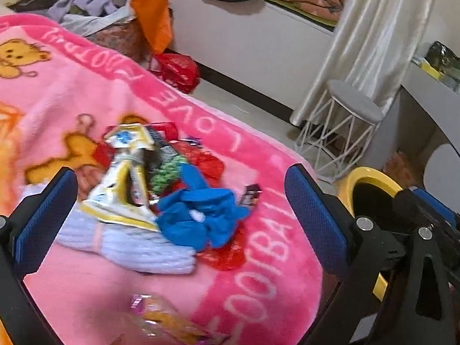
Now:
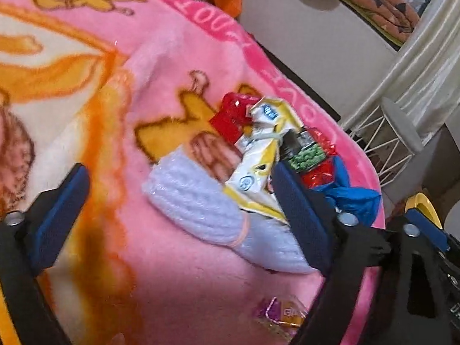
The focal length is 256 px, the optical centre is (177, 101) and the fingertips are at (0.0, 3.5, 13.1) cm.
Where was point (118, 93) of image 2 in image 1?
[8, 147]
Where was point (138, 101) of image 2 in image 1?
[27, 150]
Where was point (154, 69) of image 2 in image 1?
[43, 121]
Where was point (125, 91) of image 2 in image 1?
[13, 144]
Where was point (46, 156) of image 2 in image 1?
out of view
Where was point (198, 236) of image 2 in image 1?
[66, 245]
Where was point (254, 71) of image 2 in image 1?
[142, 100]
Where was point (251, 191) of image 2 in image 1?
[105, 206]
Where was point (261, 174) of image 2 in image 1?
[112, 191]
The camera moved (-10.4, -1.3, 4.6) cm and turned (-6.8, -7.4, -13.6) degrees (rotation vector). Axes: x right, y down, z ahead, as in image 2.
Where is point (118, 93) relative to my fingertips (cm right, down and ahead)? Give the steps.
In image 1: (8, 147)
Lens distortion: too large to triangulate
Depth: about 20.2 cm
Right of the camera: about -4.8 cm
Down from the camera: about -0.7 cm
From the fingertips = (right, down, depth) - fingertips = (-4.8, -0.7, 20.2) - (0.0, 3.5, 13.1) = (-4.8, -4.2, 7.1) cm
Would the fingertips close on that exact spot? no
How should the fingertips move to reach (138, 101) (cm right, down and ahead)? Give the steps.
In image 1: (27, 150)
Lens distortion: too large to triangulate
Depth: about 22.2 cm
Right of the camera = (x - centre x) * depth / focal length = (138 - 177) * 22.2 / 256 = -3.4 cm
Down from the camera = (y - centre y) * depth / focal length = (101 - 101) * 22.2 / 256 = 0.0 cm
From the fingertips = (right, down, depth) - fingertips = (-3.4, 0.0, 22.2) - (0.0, 3.5, 13.1) = (-3.4, -3.5, 9.1) cm
Would the fingertips close on that exact spot? no
